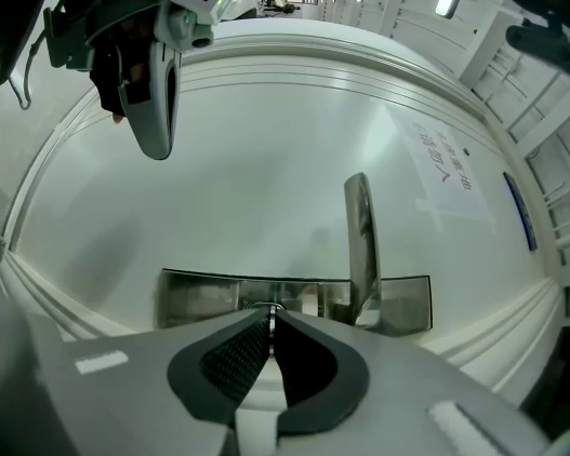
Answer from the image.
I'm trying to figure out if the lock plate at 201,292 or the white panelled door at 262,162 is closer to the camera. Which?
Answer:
the lock plate
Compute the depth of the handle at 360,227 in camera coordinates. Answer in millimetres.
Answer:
~119 mm
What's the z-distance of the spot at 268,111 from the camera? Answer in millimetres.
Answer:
~268 mm
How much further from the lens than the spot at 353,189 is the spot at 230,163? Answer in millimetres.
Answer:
~87 mm
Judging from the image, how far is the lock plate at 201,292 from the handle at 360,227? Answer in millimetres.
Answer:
~163 mm
